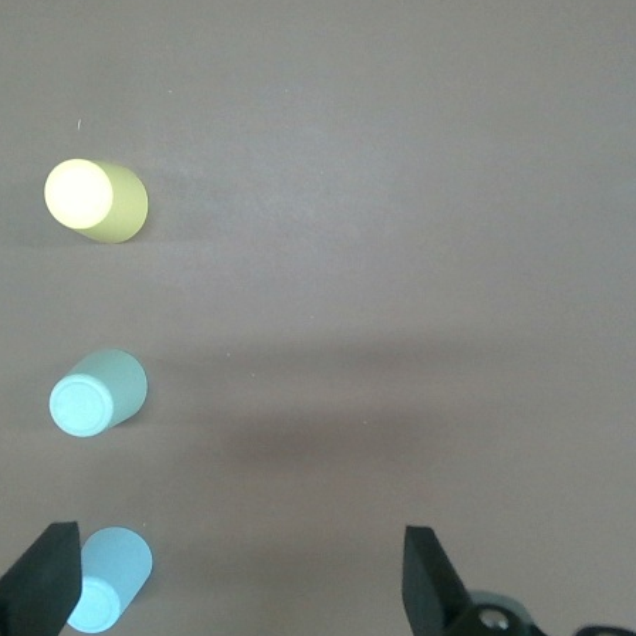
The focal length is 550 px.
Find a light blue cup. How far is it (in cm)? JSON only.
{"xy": [102, 392], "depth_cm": 47.3}
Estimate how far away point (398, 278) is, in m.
0.54
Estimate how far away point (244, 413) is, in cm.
56.1
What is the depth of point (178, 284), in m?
0.54
